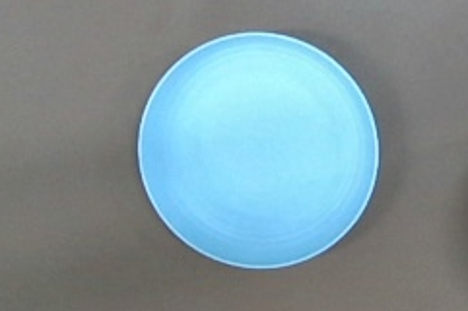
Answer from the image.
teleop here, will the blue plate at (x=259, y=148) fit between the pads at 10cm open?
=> No
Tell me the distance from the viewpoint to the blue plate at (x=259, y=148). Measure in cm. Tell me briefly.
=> The blue plate at (x=259, y=148) is at a depth of 64cm.
